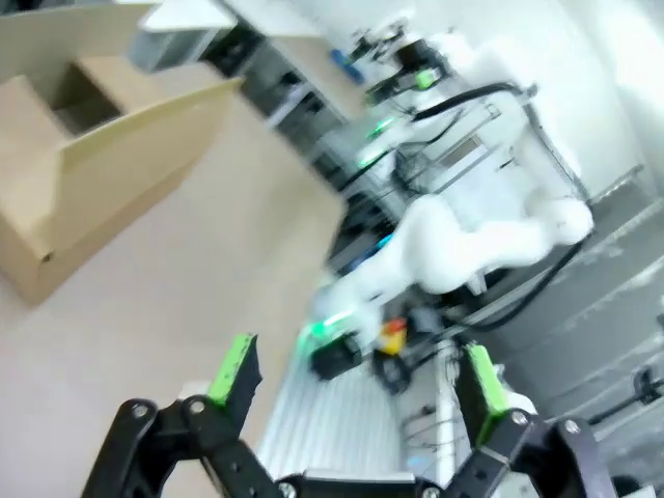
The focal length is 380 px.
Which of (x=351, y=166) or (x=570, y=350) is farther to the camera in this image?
(x=570, y=350)

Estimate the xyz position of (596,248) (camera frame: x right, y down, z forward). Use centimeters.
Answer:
(219.6, -5.3, 260.0)

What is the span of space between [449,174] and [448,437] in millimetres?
1457

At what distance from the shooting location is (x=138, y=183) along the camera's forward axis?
42.2 cm

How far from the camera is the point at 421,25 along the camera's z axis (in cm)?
261.3

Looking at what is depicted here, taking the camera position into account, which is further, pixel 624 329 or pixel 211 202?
pixel 624 329

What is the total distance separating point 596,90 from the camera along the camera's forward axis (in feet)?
7.947

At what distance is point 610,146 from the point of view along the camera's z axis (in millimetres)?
2628

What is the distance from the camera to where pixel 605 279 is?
237.3 cm

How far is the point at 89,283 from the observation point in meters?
0.412

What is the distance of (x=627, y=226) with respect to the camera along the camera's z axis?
246.5cm

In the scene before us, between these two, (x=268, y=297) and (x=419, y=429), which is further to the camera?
(x=419, y=429)

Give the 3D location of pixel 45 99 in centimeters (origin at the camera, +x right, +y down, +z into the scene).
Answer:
(-44.5, -24.1, 42.3)

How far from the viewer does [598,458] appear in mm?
68

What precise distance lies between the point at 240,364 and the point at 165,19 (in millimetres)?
1206

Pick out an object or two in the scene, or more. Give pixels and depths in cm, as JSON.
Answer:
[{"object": "box", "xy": [94, 145], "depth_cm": 27.1}]

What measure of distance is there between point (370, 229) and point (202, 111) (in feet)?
5.302

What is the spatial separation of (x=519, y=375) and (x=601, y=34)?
107.77 inches
